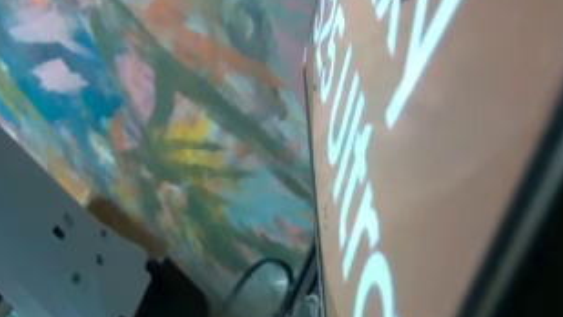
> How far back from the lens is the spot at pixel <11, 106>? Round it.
Measured from the camera, the spot at pixel <11, 106> is 58in away.
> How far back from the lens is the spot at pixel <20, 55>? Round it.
Measured from the camera, the spot at pixel <20, 55> is 51in away.
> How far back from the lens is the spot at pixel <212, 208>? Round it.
Measured from the camera, the spot at pixel <212, 208> is 56in away.
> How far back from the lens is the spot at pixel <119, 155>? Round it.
Measured from the camera, the spot at pixel <119, 155> is 56in away.
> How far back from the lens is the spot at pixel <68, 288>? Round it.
Measured from the camera, the spot at pixel <68, 288> is 14in away.
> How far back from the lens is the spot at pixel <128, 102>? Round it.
Measured from the camera, the spot at pixel <128, 102> is 49in away.
